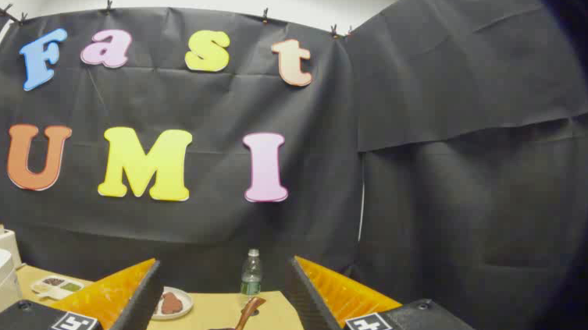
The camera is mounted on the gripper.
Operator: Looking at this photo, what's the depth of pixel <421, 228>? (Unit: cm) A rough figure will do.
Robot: 79 centimetres
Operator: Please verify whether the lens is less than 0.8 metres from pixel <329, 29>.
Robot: No
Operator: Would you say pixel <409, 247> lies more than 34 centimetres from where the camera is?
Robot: Yes
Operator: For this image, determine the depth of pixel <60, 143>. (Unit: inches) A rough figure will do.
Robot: 25 inches
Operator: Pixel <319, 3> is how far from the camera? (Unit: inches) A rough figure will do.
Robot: 54 inches
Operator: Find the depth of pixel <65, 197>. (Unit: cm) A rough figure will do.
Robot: 62 centimetres
